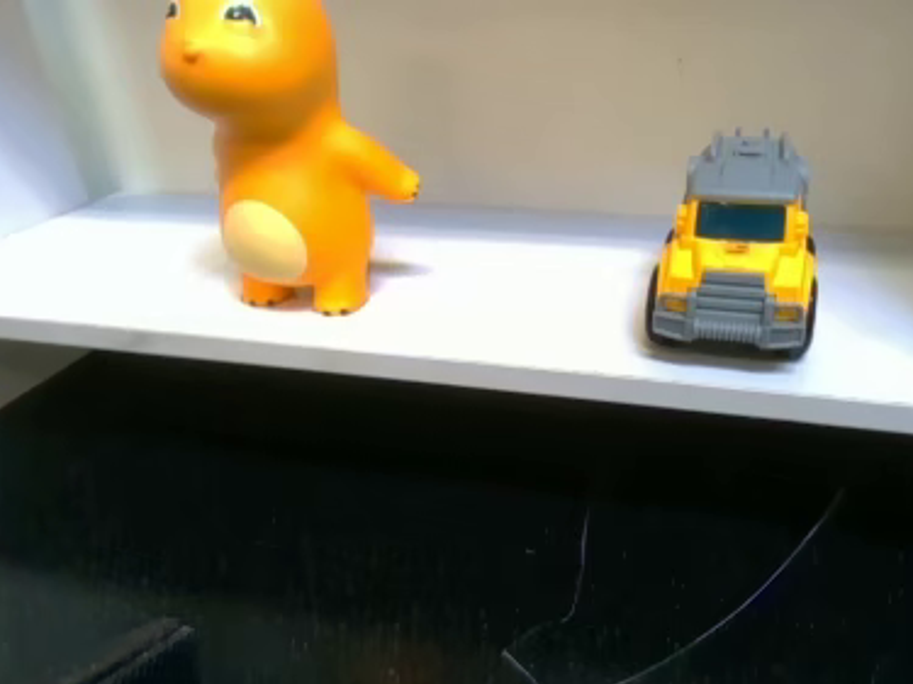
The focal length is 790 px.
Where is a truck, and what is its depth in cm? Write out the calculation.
Location: (736, 283)
Edge pixels: (668, 233), (813, 249)
Apparent size = sqrt((813 - 668)^2 + (249 - 233)^2) = 146 px
Actual size: about 5.3 cm
Distance from the camera = focal length * actual size / apparent size = 790 * 5.3 / 146 = 28.7 cm
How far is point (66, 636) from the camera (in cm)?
31.7
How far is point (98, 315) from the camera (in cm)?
36.1
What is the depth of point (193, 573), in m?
0.348
